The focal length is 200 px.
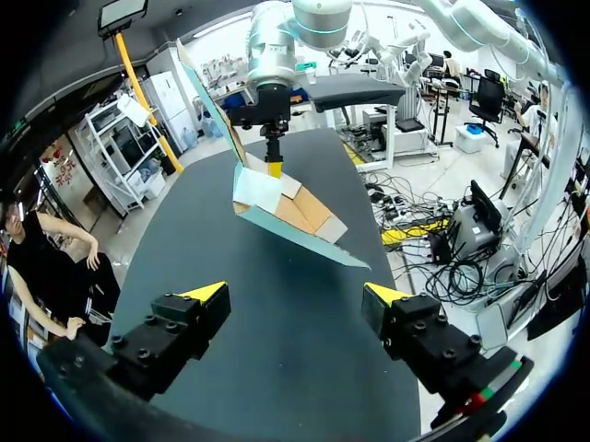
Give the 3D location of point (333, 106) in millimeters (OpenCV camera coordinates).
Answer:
(242, -728, 1129)

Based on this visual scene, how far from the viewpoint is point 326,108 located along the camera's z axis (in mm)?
1139

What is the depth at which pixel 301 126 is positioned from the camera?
218.9cm

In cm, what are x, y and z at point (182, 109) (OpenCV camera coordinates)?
(-258.5, -243.6, 338.4)

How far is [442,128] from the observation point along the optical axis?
1524 mm

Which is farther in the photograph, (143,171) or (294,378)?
(143,171)

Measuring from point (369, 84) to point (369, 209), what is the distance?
1388 mm

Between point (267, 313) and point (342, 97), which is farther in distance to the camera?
point (342, 97)

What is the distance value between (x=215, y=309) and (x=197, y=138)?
475.9 centimetres

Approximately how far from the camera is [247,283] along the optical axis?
0.319m

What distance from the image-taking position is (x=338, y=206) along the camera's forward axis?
39.5 cm

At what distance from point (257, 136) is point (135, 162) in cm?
210.4

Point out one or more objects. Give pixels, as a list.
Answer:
- box [287,208]

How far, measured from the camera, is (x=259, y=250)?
0.363 metres

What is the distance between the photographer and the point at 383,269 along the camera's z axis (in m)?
0.280

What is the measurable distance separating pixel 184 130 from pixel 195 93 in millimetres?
1277

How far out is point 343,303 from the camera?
260mm

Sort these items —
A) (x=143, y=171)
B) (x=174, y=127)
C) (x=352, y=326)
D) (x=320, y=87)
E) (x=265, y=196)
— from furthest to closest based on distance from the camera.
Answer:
(x=174, y=127) > (x=143, y=171) > (x=320, y=87) > (x=352, y=326) > (x=265, y=196)
